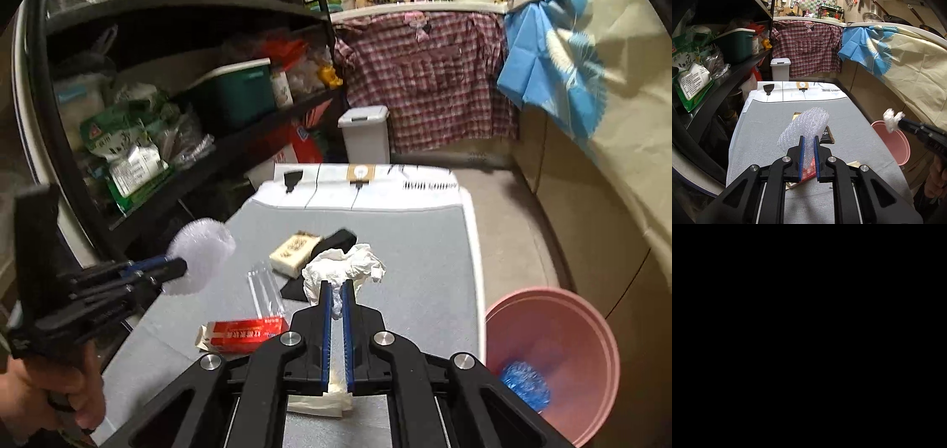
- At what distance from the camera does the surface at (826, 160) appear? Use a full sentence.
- Relative to the camera, the surface at (826, 160) sits at a depth of 77 mm.
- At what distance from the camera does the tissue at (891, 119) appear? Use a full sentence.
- Relative to the camera, the tissue at (891, 119) sits at a depth of 146 mm.
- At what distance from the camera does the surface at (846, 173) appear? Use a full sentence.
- Relative to the camera, the surface at (846, 173) sits at a depth of 62 mm.
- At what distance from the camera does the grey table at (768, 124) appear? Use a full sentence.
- Relative to the camera, the grey table at (768, 124) sits at a depth of 313 mm.
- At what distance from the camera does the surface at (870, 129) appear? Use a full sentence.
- Relative to the camera, the surface at (870, 129) sits at a depth of 328 mm.
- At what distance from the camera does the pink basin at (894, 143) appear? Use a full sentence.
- Relative to the camera, the pink basin at (894, 143) sits at a depth of 411 mm.
